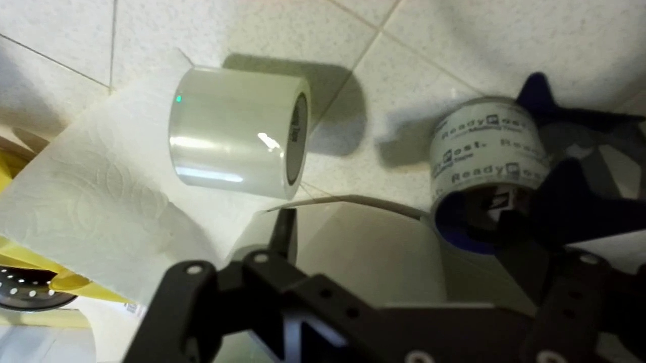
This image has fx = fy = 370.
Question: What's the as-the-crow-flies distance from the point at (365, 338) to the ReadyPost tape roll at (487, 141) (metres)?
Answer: Approximately 0.110 metres.

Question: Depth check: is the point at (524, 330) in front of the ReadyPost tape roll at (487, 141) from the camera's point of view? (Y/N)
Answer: Y.

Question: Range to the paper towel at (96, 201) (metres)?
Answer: Approximately 0.248 metres.

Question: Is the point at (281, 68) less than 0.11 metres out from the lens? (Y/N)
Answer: N.

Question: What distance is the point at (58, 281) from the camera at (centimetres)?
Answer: Approximately 30.7 centimetres.

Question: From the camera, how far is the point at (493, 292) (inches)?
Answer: Approximately 11.8 inches.

